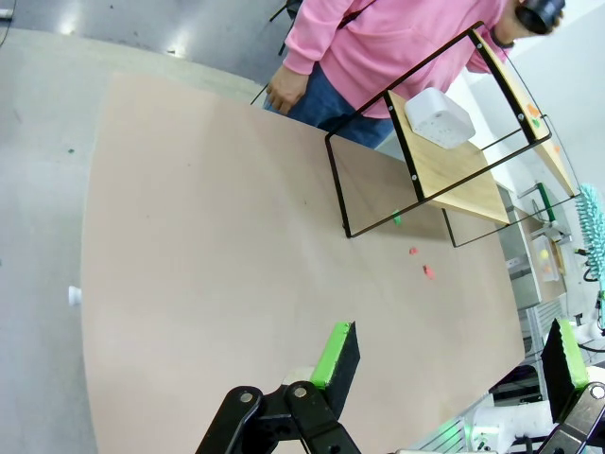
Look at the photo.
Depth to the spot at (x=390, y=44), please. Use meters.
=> 0.576
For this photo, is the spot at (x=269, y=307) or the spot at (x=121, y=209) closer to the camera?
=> spot at (x=121, y=209)
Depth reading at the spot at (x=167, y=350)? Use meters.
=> 0.368
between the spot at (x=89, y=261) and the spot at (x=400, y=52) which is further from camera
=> spot at (x=400, y=52)
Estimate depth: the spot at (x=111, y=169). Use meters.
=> 0.389
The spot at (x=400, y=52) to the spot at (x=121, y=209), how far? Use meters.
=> 0.572
